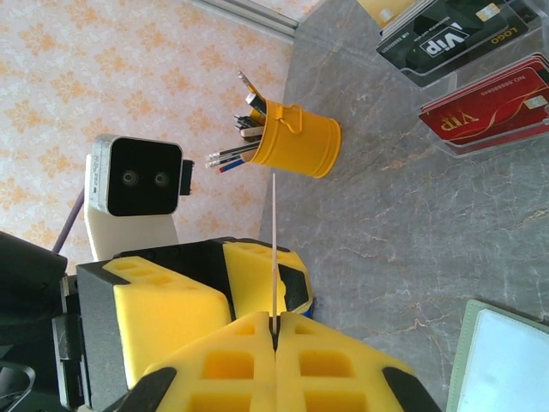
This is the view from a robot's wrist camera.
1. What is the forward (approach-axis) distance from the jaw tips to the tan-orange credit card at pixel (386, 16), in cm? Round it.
22 cm
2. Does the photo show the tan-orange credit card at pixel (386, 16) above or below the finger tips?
above
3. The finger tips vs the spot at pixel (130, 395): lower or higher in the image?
higher
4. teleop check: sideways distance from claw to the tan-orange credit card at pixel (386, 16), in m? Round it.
right: 0.08 m
